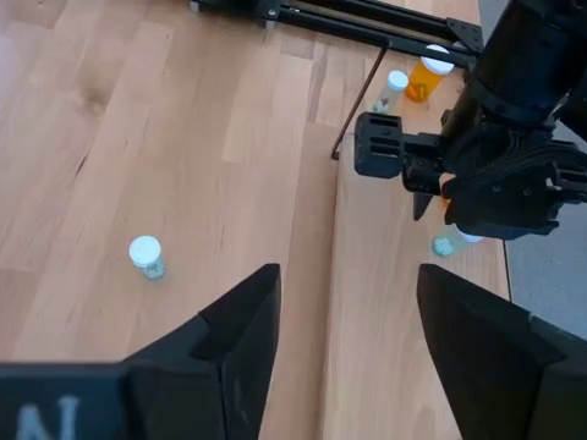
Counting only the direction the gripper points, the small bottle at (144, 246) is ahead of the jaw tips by 22.2 centimetres.
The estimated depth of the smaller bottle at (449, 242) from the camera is 43.3 centimetres.
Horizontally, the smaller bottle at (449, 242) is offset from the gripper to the right.
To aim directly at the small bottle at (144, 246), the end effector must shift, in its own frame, down.
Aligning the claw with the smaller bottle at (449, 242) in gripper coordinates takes 14.4 centimetres right and 12.5 centimetres down.
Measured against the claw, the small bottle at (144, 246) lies left.
